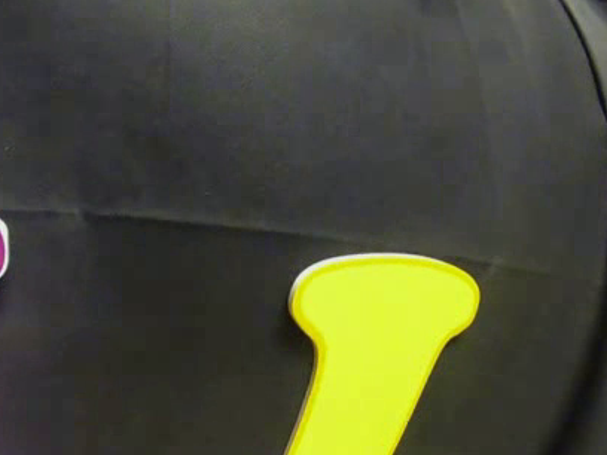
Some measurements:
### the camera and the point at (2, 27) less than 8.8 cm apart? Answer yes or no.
no

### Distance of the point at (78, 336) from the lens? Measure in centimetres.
approx. 23.8 cm

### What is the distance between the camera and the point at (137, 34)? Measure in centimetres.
approx. 25.0 cm

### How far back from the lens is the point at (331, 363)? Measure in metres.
approx. 0.308 m

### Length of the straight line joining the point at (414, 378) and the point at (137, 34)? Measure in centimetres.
approx. 31.8 cm

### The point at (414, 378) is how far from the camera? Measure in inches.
approx. 13.7 in

